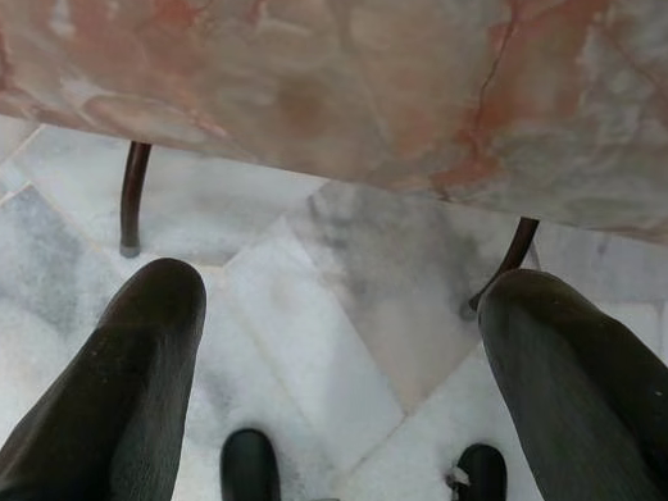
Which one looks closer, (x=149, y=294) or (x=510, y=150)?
(x=149, y=294)

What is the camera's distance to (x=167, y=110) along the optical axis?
40.3 centimetres

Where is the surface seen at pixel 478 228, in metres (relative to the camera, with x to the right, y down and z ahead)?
(0.211, -0.030, 0.765)

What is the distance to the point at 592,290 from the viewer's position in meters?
0.788

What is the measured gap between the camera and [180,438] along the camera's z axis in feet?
0.280

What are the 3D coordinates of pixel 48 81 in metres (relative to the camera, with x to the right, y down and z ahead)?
(-0.214, -0.127, 0.380)

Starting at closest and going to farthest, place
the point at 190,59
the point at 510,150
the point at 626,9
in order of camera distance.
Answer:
the point at 626,9
the point at 190,59
the point at 510,150

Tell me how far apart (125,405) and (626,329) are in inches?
2.85

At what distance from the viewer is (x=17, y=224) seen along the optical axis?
2.089 feet

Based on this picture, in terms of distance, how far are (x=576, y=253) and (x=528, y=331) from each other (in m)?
0.784

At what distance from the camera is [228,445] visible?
0.611 meters

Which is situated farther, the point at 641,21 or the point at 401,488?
the point at 401,488

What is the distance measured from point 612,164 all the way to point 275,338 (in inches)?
16.82

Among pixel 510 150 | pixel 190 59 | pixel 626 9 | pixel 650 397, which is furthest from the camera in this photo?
pixel 510 150

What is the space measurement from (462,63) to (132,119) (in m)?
0.261

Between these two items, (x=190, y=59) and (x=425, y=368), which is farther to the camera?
(x=425, y=368)

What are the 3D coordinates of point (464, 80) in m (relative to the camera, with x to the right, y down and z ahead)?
(0.083, -0.108, 0.338)

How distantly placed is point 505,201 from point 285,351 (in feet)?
1.094

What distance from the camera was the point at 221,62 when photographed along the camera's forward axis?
342 mm

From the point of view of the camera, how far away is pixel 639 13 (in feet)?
0.918

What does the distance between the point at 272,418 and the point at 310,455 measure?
0.067 m

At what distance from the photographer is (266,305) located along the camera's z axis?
2.209 ft

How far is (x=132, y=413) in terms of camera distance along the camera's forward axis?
2.33 inches
